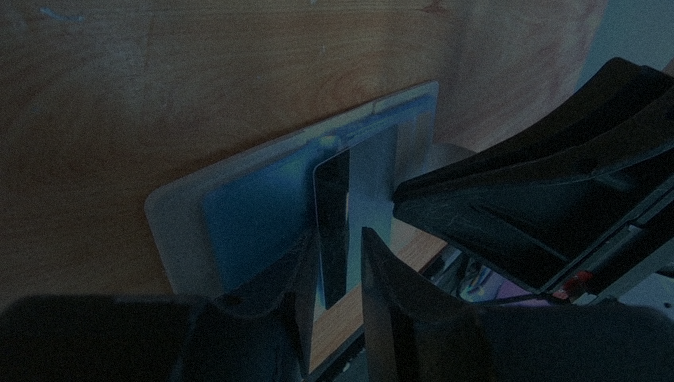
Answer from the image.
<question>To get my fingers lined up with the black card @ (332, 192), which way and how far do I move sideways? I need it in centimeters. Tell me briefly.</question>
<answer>Probably 0.3 centimetres to the left.</answer>
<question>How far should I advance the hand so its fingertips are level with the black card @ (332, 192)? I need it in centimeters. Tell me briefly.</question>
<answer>Approx. 1.2 centimetres.</answer>
